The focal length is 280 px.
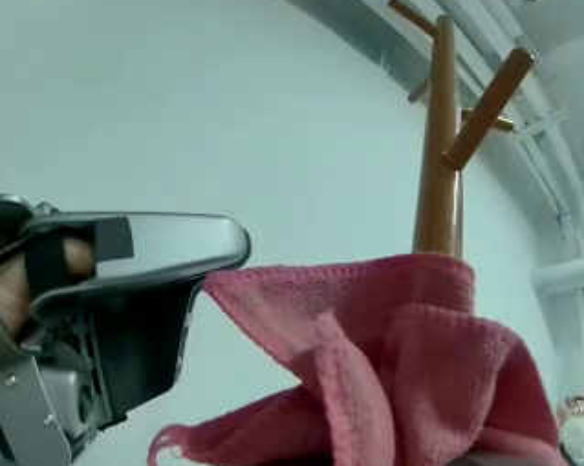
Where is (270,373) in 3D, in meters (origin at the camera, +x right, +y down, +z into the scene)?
(-0.064, 0.306, 0.580)

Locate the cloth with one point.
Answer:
(400, 366)

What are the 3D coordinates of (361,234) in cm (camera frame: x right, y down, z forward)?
(21.0, 0.1, 84.8)

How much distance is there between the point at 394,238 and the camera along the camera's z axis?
0.907 metres

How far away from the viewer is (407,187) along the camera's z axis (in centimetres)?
103.7

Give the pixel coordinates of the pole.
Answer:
(440, 185)

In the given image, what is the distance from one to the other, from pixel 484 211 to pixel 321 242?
43.57 inches

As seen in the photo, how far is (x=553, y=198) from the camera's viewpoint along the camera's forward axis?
1427 millimetres

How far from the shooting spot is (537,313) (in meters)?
1.274

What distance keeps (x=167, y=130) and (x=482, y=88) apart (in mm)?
1438

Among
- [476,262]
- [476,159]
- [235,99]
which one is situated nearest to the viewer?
[235,99]

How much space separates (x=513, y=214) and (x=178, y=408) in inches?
81.27

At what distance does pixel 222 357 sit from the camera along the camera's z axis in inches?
22.09

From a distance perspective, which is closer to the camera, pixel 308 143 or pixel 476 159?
pixel 308 143

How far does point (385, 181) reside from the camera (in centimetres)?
98.7

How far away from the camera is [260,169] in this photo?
0.792m

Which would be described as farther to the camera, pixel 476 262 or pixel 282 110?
pixel 476 262

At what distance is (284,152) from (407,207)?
1.593 ft

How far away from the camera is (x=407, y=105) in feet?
4.173
